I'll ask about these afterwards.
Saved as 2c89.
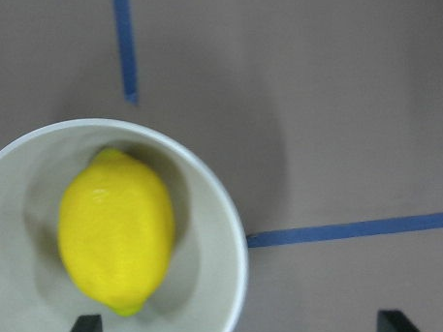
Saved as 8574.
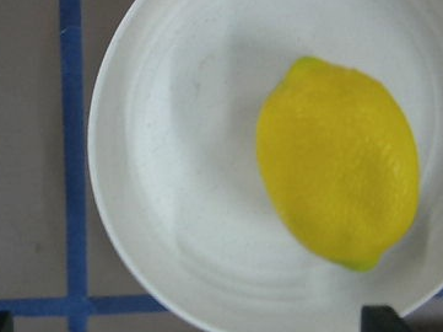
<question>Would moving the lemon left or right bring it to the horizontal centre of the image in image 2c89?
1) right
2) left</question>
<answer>1</answer>
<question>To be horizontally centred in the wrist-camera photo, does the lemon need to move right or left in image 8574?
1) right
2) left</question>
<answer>2</answer>
